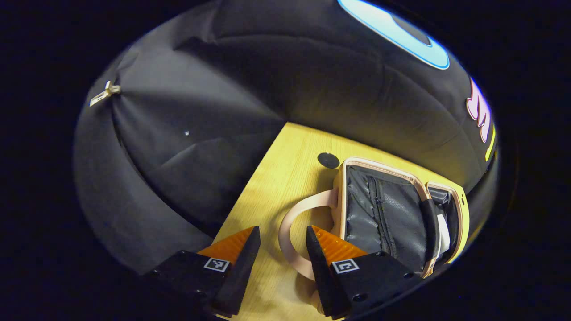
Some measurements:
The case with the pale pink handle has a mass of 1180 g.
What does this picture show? A wide-angle view of a gripper's two jaws reaching toward an open case with a pale pink handle on a light wooden surface, with black fabric around it.
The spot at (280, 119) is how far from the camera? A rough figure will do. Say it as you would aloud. Fifteen inches
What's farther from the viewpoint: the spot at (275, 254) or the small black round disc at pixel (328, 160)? The small black round disc at pixel (328, 160)
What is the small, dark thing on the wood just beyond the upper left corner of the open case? A small black round disc
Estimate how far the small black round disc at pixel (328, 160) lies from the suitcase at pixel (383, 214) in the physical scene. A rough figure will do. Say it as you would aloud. Seven inches
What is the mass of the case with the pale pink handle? The case has a mass of 1180 g.
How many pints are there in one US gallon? Eight pints
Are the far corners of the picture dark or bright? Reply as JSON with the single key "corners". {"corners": "dark"}
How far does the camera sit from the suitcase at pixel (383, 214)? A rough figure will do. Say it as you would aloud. Seven inches
